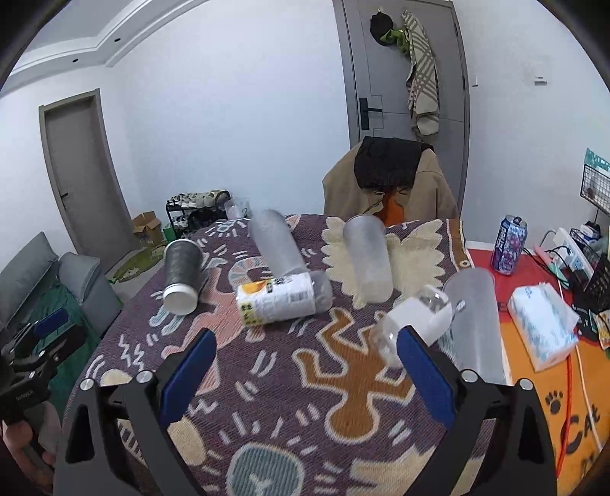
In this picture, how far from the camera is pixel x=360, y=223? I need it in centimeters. 41.4 cm
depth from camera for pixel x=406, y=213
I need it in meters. 0.821 m
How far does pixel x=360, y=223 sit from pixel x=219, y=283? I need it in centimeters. 29.2 cm
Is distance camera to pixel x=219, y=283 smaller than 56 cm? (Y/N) Y
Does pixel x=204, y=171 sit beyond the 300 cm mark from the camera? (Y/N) N
